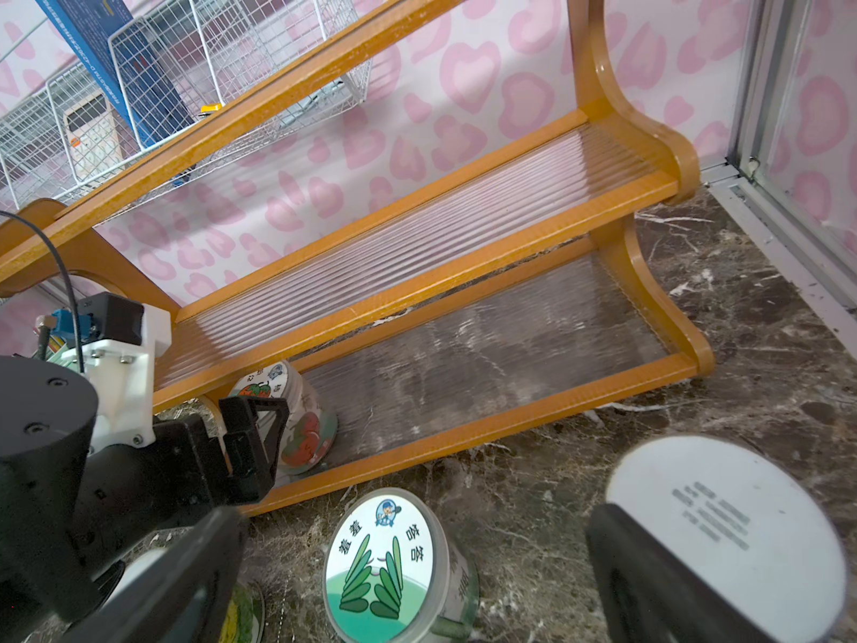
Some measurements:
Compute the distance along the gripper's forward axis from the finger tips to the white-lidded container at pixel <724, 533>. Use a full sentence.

Only counting the approach direction, the white-lidded container at pixel <724, 533> is forward of the fingertip plane by 1.7 in.

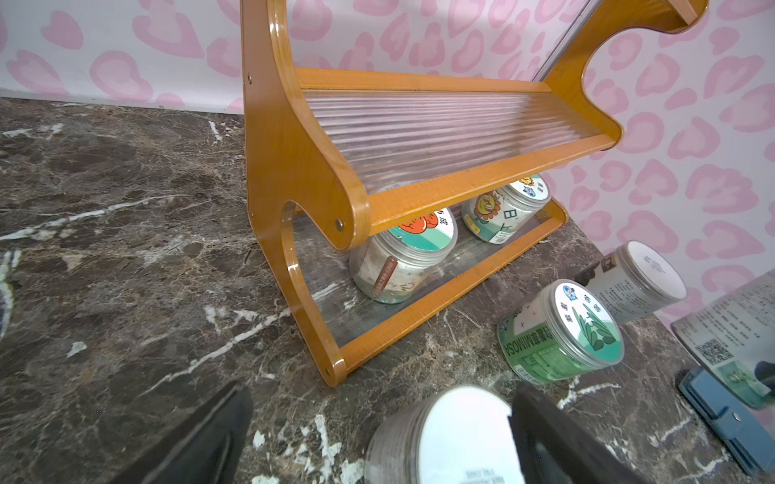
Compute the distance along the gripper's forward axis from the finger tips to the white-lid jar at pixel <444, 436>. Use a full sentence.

Only counting the approach direction, the white-lid jar at pixel <444, 436> is forward of the fingertip plane by 1.1 in.

